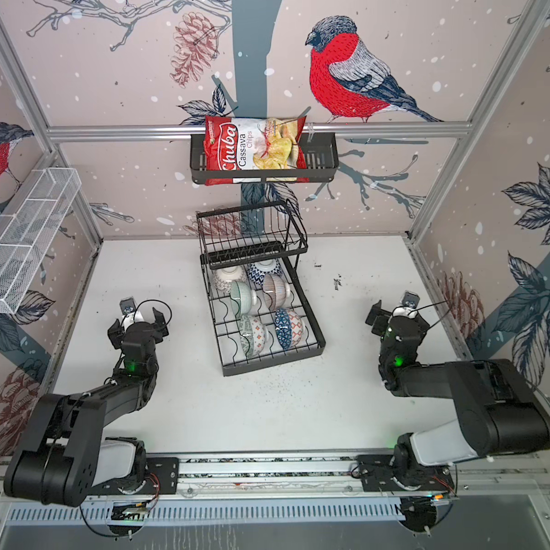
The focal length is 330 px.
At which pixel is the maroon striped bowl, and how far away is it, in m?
(276, 292), 0.951 m
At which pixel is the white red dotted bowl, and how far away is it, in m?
(224, 277), 1.035 m
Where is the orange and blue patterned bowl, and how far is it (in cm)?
(258, 270), 104.7 cm
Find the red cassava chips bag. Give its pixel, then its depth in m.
(232, 143), 0.888 m
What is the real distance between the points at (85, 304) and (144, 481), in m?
0.565
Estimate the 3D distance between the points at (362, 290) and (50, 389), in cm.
97.8
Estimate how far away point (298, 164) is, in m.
0.904
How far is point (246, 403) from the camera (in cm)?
85.0
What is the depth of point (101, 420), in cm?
46.6
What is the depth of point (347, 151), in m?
1.027
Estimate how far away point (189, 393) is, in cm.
87.8
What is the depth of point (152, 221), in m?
1.230
